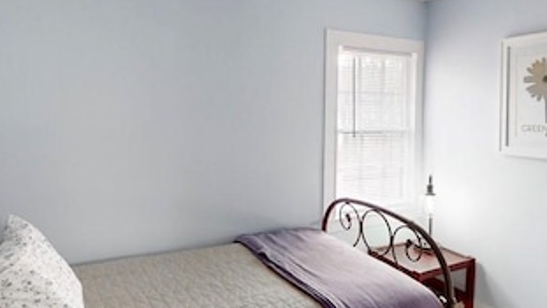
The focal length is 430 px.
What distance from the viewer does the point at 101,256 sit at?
2.37m

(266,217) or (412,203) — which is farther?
(412,203)

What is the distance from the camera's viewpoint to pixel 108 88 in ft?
7.56

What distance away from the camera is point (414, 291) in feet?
6.38

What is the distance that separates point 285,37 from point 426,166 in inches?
60.6

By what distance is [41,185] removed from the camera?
2.21 m

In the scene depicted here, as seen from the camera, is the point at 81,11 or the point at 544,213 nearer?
the point at 81,11

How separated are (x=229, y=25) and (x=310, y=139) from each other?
3.05 ft

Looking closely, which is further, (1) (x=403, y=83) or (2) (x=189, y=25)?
(1) (x=403, y=83)

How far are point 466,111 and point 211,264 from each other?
204 centimetres

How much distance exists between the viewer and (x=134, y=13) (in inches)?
91.5

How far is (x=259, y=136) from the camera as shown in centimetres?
274

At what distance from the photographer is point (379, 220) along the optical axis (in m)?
3.23

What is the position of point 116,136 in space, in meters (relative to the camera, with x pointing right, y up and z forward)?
(-0.84, 0.11, 2.35)

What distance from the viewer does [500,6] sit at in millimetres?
2739

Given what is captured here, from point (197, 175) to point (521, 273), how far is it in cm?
212

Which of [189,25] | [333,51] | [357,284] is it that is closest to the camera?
[357,284]

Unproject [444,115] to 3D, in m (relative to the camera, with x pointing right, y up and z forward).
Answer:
(1.29, 0.30, 3.19)

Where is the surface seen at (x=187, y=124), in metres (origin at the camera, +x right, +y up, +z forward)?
(-0.50, 0.19, 2.51)

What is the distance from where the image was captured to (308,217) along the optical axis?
2.98 metres

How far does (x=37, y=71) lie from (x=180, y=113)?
746 mm

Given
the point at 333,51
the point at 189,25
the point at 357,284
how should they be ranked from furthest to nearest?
the point at 333,51 → the point at 189,25 → the point at 357,284

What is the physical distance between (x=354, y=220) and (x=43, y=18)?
2.33 metres
